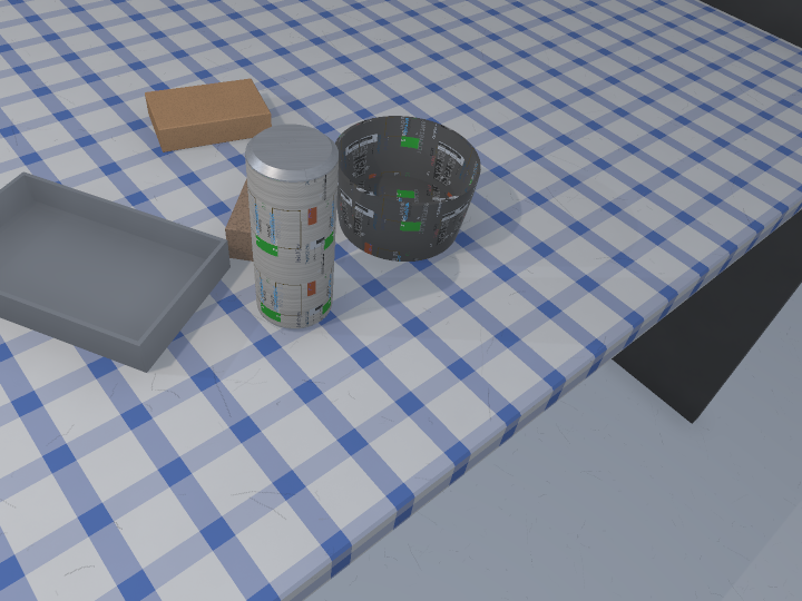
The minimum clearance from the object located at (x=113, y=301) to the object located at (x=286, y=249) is 32mm.
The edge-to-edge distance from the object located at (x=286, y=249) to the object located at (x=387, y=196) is 43mm.
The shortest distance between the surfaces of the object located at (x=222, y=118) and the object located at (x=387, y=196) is 103mm.
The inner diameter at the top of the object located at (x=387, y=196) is 107mm.
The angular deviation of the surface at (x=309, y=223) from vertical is 0 deg.
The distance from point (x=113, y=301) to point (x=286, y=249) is 143mm.
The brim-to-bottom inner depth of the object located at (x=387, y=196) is 53mm.
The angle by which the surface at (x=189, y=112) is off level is 0 deg.
